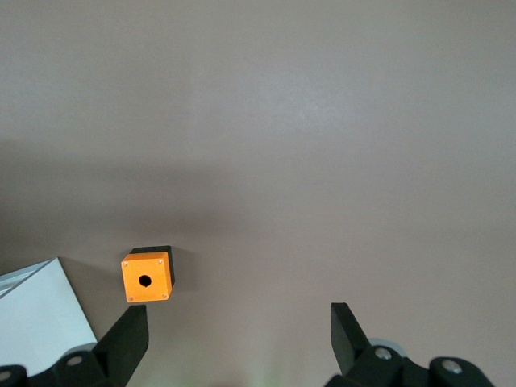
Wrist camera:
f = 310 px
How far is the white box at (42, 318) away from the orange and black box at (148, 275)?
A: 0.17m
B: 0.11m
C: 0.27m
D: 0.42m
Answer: A: 0.17m
